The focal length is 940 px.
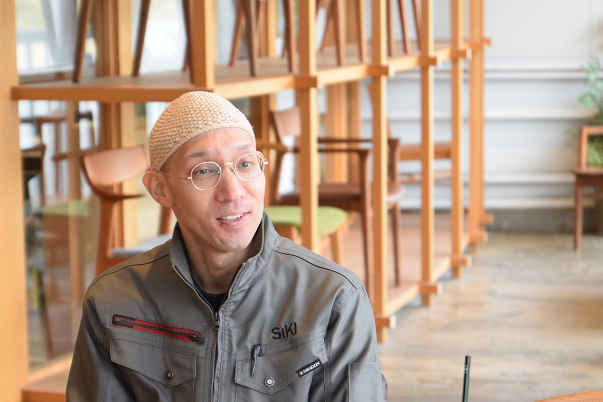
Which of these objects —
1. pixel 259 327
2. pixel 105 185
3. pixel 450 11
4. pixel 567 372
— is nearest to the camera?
pixel 259 327

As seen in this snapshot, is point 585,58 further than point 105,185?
Yes

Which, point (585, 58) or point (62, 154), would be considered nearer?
point (62, 154)

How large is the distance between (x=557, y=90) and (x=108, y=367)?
7131 mm

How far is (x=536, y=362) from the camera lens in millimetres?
4629

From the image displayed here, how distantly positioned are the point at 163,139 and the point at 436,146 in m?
5.71

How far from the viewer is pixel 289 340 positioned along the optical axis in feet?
5.62

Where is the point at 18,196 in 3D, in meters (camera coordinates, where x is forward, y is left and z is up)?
(3.68, 1.12, 0.02)

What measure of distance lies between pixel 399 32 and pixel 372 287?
4.17 metres

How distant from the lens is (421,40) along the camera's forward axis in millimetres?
5528

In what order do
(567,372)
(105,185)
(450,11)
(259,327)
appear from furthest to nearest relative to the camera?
(450,11) → (567,372) → (105,185) → (259,327)

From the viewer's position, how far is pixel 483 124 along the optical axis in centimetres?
769

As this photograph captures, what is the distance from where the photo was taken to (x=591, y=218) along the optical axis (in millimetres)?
8243

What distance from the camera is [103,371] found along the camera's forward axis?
1.74 meters

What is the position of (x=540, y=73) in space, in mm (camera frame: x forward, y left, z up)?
(8317, -2058, 1094)

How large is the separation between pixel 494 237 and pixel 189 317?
6.70m

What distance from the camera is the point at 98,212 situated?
14.4 ft

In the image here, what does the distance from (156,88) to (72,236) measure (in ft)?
3.60

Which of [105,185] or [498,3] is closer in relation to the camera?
[105,185]

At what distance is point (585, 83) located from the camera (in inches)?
323

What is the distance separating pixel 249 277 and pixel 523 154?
695cm

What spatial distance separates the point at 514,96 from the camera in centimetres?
839

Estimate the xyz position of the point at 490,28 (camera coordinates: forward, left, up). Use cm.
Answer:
(839, -165, 150)
